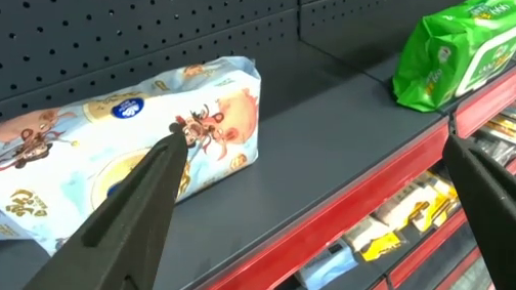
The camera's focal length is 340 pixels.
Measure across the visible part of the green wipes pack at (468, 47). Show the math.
Physical size ≈ 10.7 cm
Endpoints: (449, 8), (486, 81)
Size in pixels = √((486 - 449)² + (81 - 8)²) = 82 px
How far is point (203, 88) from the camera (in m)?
0.28
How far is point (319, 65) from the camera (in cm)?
52.2
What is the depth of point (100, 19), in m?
0.41
